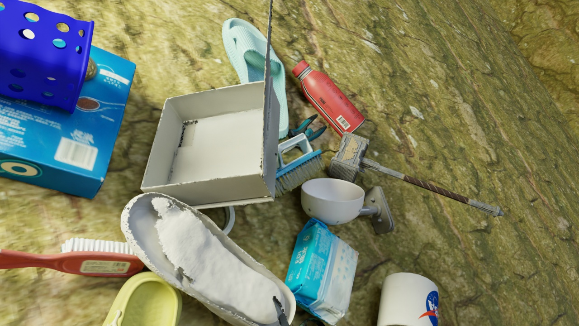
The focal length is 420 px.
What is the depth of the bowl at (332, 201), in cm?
69.2
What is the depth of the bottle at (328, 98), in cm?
84.8
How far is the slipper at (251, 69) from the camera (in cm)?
76.5
